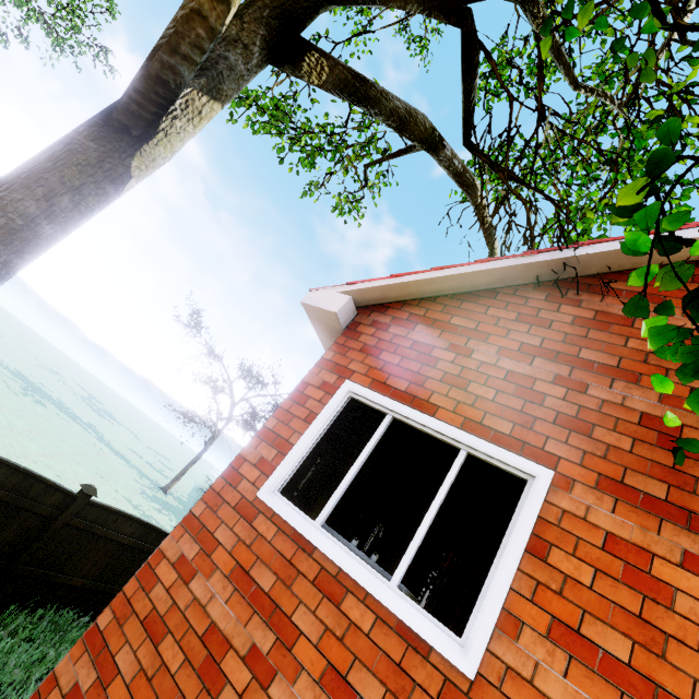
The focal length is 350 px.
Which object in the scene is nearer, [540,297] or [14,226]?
[14,226]

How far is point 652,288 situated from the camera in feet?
11.2

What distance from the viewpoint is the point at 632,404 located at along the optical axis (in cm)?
275

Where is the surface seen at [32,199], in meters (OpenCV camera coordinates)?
(-2.33, -1.10, 2.57)

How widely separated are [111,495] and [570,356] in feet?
68.4

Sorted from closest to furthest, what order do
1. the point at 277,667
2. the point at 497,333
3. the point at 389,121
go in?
the point at 277,667 → the point at 497,333 → the point at 389,121

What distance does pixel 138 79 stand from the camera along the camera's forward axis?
2.73 metres

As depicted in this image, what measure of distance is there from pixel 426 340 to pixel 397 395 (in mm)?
760

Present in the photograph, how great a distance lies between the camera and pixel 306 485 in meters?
4.45

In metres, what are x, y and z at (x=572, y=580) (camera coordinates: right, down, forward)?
(1.39, 1.43, 2.17)

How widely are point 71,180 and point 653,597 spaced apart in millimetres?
4818

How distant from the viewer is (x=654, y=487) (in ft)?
7.74

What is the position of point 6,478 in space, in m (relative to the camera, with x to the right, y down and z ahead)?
(-5.89, 2.22, 5.99)

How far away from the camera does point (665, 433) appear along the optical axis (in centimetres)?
255

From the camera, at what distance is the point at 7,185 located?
2533 millimetres

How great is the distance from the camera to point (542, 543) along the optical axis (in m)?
2.33

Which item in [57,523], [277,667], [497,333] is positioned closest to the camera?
[277,667]

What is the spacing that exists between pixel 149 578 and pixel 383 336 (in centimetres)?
312

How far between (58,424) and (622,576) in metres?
27.9

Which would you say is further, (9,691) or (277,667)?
(9,691)

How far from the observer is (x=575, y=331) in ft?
10.9

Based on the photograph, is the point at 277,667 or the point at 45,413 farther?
the point at 45,413

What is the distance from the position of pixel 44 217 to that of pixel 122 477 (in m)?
24.0
